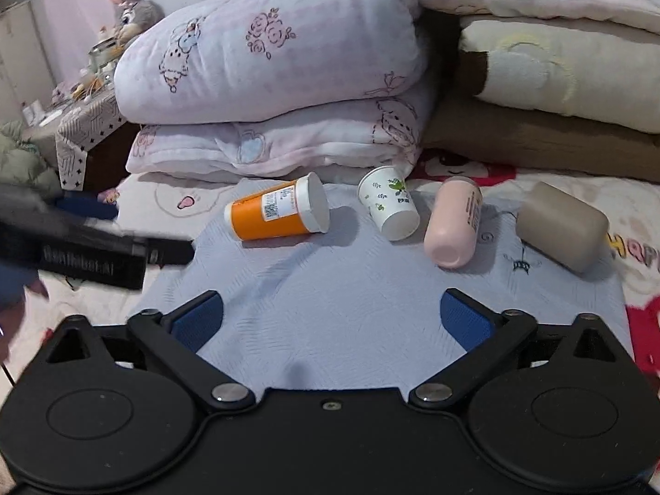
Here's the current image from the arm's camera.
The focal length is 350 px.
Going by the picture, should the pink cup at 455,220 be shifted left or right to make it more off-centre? right
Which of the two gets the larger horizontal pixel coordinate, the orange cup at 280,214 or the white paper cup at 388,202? the white paper cup
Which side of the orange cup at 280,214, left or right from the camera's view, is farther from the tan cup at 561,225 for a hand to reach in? left
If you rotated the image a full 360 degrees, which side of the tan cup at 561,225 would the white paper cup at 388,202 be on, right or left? left
